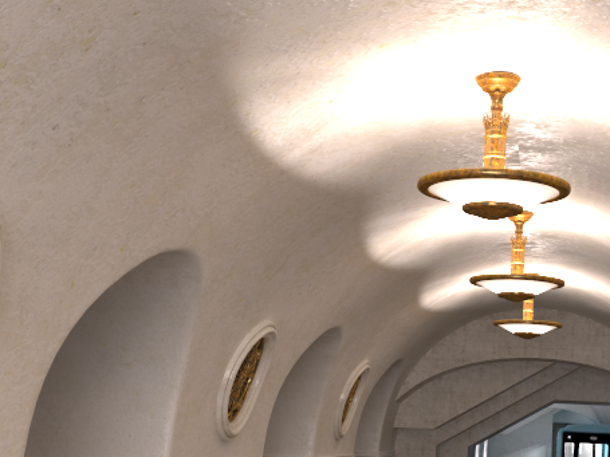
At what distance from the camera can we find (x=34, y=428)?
1012 cm

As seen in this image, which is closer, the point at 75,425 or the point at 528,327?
the point at 75,425

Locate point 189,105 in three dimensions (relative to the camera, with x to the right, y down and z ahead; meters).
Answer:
(-0.65, -0.69, 6.85)

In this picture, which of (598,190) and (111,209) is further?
(598,190)

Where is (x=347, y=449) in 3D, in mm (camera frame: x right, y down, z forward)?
(660, 3418, 18186)

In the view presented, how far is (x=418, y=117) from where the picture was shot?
8.73 metres

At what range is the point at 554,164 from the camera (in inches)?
402

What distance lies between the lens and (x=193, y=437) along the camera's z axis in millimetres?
10465

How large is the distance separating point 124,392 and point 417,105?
355cm

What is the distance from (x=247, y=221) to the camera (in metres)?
9.15

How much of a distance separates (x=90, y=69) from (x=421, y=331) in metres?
14.3

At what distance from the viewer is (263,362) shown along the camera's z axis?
39.1ft

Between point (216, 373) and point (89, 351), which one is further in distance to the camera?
point (216, 373)

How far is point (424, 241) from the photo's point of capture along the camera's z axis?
13330mm

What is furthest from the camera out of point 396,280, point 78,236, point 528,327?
point 528,327

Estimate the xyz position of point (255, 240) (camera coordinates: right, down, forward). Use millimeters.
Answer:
(-394, 101, 9616)

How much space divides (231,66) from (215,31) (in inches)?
19.6

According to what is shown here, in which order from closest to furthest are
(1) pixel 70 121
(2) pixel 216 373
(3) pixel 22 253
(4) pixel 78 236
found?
1. (1) pixel 70 121
2. (3) pixel 22 253
3. (4) pixel 78 236
4. (2) pixel 216 373

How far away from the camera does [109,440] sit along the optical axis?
32.7 feet

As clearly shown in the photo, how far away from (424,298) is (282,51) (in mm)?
10488

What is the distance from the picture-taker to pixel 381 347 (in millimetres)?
17764

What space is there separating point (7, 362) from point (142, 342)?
118 inches

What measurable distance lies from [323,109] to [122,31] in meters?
2.45
